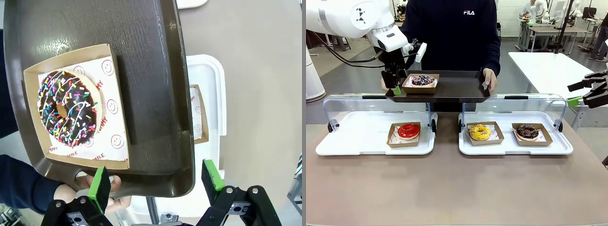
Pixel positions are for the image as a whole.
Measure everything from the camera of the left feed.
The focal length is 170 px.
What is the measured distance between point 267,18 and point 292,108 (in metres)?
0.229

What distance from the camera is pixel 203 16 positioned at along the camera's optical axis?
31.8cm

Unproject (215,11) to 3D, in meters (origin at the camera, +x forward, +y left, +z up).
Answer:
(0.307, -0.143, 0.229)

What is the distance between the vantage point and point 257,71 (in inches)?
12.73

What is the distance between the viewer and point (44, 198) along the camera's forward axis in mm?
228

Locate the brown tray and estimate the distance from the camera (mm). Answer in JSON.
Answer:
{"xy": [151, 71], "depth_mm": 186}

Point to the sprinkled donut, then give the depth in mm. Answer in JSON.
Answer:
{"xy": [66, 108], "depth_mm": 180}

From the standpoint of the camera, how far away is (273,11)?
0.266 meters

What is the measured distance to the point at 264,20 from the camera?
28.2 cm

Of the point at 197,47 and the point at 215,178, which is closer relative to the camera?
the point at 215,178

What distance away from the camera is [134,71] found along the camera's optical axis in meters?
0.190

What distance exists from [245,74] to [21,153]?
114.72 inches

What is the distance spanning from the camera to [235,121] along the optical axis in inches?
14.57

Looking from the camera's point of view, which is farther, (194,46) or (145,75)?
(194,46)

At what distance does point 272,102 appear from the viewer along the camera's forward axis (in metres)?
0.333

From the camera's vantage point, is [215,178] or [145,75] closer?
[215,178]

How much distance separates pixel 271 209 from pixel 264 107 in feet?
1.152

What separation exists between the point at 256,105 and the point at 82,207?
1.300 feet

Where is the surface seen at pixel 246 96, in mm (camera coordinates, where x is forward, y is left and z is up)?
(347, -221, 42)
